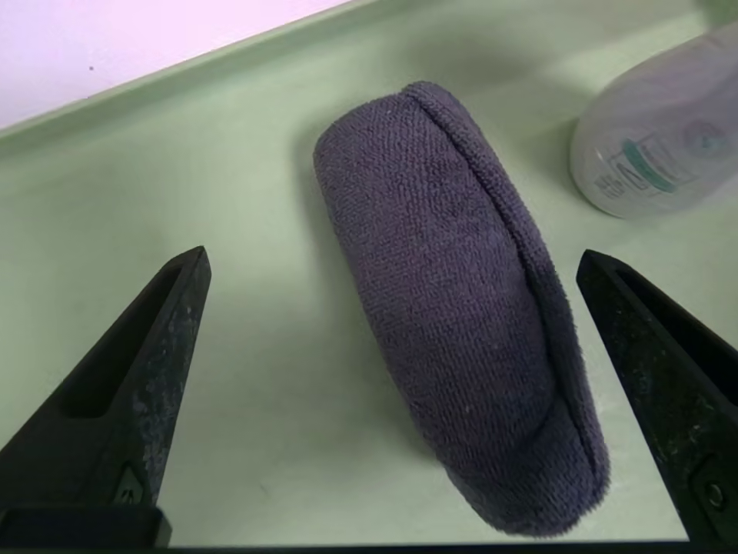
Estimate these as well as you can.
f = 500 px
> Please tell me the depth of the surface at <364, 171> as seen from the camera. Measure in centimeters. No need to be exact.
14 centimeters
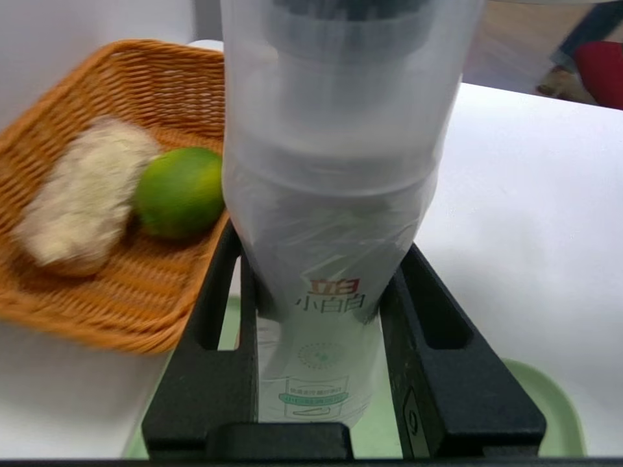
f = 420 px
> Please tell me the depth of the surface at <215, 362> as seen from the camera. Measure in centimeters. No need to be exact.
9 centimeters
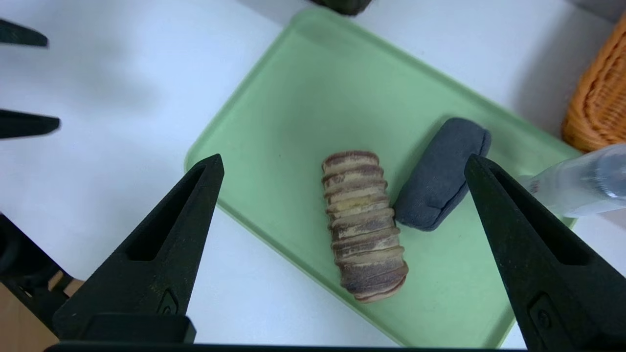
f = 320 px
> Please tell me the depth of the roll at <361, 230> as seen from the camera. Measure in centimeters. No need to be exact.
30 centimeters
